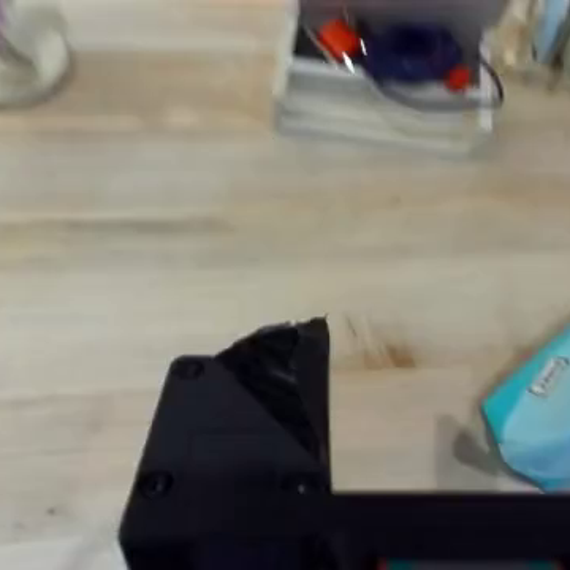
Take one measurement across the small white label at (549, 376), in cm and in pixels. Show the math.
Physical span ~ 3.2 cm
Endpoints: (536, 394), (563, 357)
Span in the image = sqrt((563 - 536)**2 + (394 - 357)**2) = 46 px
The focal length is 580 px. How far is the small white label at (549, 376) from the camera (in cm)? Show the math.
Depth = focal length * physical span / span in the image = 580 * 3.2 / 46 = 40.3 cm
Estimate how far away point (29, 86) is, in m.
0.485
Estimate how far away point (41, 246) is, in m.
0.433
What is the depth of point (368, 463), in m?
0.397
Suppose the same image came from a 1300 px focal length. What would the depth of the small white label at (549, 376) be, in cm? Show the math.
Depth = focal length * physical span / span in the image = 1300 * 3.2 / 46 = 90.4 cm
